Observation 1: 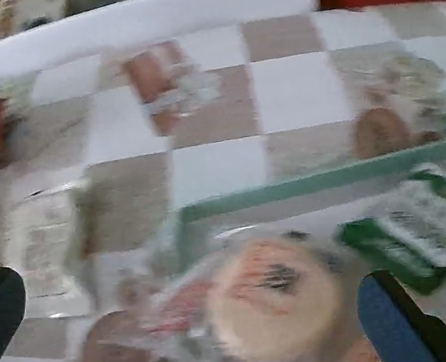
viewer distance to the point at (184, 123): 10.7 inches
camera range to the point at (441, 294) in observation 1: 7.0 inches
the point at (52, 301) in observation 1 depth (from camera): 8.3 inches
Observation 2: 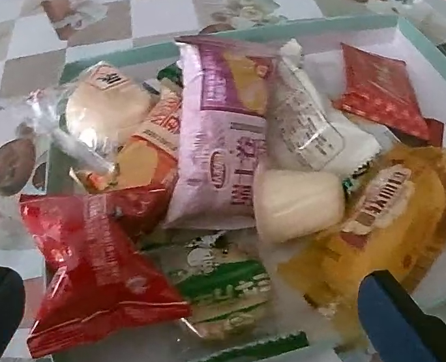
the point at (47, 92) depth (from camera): 8.4 inches
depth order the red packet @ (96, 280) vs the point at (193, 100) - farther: the point at (193, 100)
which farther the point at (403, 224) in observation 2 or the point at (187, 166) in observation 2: the point at (187, 166) in observation 2
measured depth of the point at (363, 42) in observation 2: 12.7 inches
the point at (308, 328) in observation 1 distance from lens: 5.7 inches
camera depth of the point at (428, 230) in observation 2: 6.3 inches
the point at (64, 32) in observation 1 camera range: 13.2 inches
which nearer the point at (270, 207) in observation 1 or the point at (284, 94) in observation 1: the point at (270, 207) in observation 1
